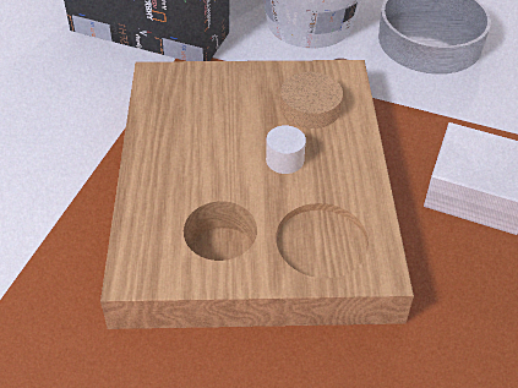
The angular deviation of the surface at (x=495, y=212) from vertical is 0 degrees.
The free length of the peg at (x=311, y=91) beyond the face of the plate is 13 mm.
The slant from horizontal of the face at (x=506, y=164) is 0 degrees.
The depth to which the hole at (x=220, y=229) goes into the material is 24 mm.
